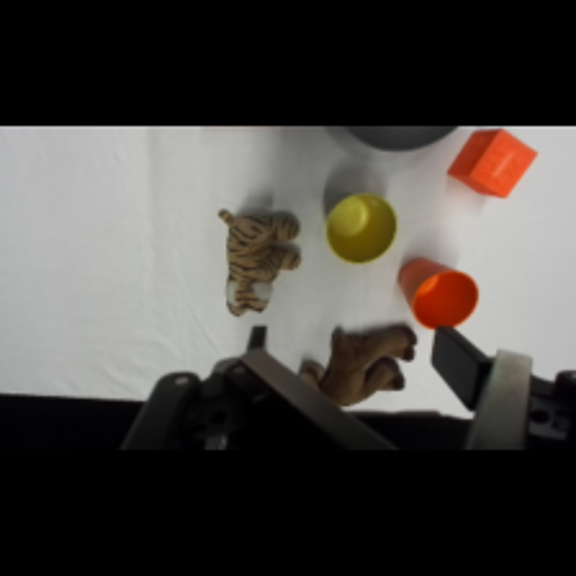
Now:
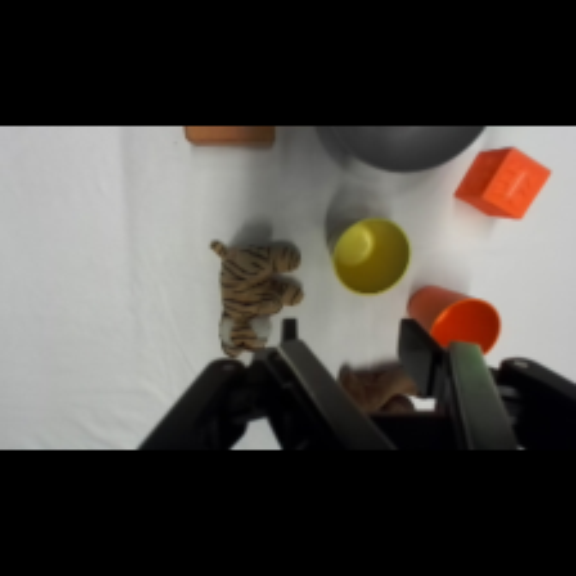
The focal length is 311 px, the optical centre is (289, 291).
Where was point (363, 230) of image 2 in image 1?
[359, 204]
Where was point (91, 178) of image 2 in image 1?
[111, 148]
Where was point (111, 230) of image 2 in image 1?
[129, 196]
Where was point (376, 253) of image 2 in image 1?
[369, 225]
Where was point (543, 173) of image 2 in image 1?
[530, 155]
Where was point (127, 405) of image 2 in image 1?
[143, 353]
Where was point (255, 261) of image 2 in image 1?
[255, 225]
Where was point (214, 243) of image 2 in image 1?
[222, 211]
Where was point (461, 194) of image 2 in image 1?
[453, 172]
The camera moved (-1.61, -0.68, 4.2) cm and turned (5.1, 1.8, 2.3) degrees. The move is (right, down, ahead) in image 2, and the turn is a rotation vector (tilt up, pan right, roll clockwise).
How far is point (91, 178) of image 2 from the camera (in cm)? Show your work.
Same point in image 1: (111, 148)
Lens distortion: small
Corrected for the turn = (111, 148) rotated by (-5.1, -1.8, -2.3) degrees = (99, 185)
Disparity in x = 99 − 91 = 8 px, too small to triangulate
Estimated depth ≈ 35.1 cm
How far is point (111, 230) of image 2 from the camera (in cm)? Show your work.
Same point in image 1: (129, 196)
Lens distortion: small
Corrected for the turn = (129, 196) rotated by (-5.1, -1.8, -2.3) degrees = (117, 231)
Disparity in x = 117 − 111 = 6 px, too small to triangulate
Estimated depth ≈ 36.9 cm
